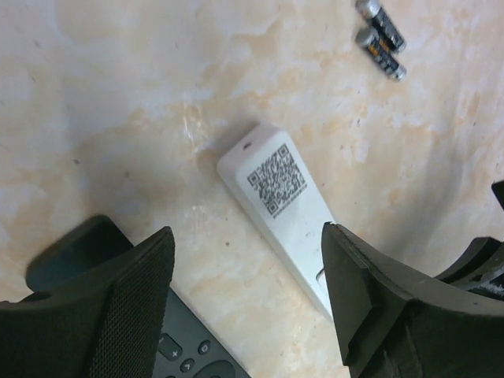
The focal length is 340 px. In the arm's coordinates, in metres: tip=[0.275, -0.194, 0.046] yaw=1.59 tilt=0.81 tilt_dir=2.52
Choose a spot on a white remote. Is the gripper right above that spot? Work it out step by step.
White remote: pixel (262, 169)
Spot straight below the gripper: (218, 212)
Gap right in the image: about 0.012 m
Gap up in the image: about 0.025 m
Image right, in the arm's axes = (cos(yaw), sin(yaw)) = (cos(1.59), sin(1.59)) = (-0.019, 1.000)
Image up, in the arm's axes = (-sin(yaw), cos(yaw)) = (-1.000, -0.019)
Move = gap right * image right + gap up * image up = 0.012 * (-0.019, 1.000) + 0.025 * (-1.000, -0.019) = (-0.025, 0.012) m
Target = tip + move = (0.275, -0.194) + (-0.025, 0.012) = (0.250, -0.182) m
Length of the move = sqrt((-0.025)^2 + 0.012^2) = 0.028 m
Lined up (within 0.02 m)? 0.028 >= 0.02, so no
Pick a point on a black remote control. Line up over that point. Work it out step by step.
Black remote control: pixel (192, 356)
Spot straight below the gripper: (218, 212)
Gap right in the image: about -0.021 m
Gap up in the image: about -0.073 m
Image right, in the arm's axes = (cos(yaw), sin(yaw)) = (cos(1.59), sin(1.59)) = (-0.019, 1.000)
Image up, in the arm's axes = (-sin(yaw), cos(yaw)) = (-1.000, -0.019)
Move = gap right * image right + gap up * image up = -0.021 * (-0.019, 1.000) + (-0.073) * (-1.000, -0.019) = (0.073, -0.020) m
Target = tip + move = (0.275, -0.194) + (0.073, -0.020) = (0.348, -0.214) m
Length of the move = sqrt(0.073^2 + (-0.020)^2) = 0.076 m
Lined up before moving (within 0.02 m)? 0.076 >= 0.02, so no
